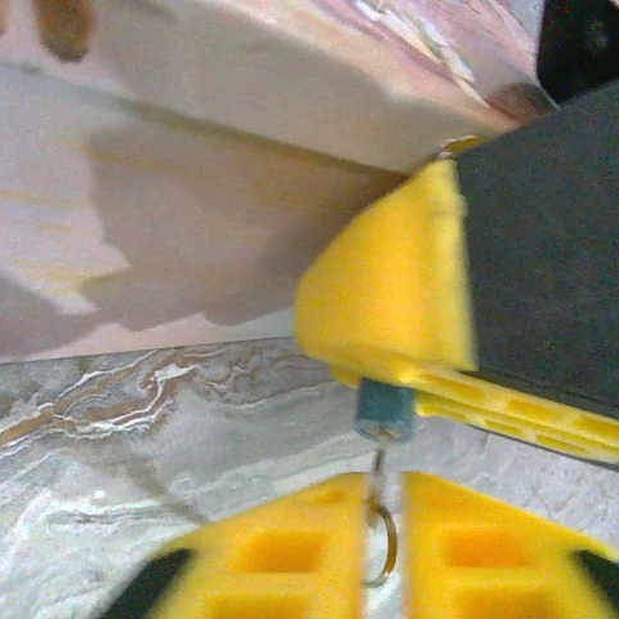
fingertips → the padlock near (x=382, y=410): 1.7cm
